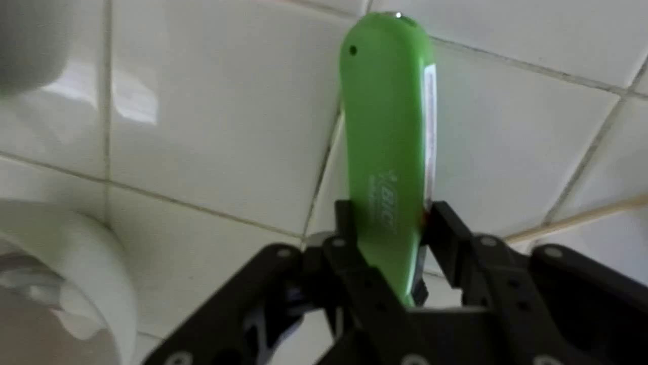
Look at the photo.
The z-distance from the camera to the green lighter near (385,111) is one hundred forty-one millimetres.
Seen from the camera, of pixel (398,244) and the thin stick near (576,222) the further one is the thin stick near (576,222).
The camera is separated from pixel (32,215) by one hundred sixty-four millimetres.
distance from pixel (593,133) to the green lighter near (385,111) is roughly ninety-nine millimetres
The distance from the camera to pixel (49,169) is two hundred six millimetres.
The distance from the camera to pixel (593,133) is one hundred sixty-five millimetres.
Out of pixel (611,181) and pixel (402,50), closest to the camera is pixel (402,50).
